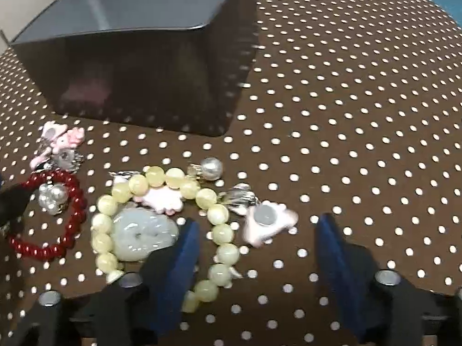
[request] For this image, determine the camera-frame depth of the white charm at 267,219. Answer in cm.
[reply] 12.7 centimetres
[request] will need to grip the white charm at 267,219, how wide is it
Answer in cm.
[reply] 1.6 centimetres
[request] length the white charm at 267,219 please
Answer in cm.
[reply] 2.3 centimetres
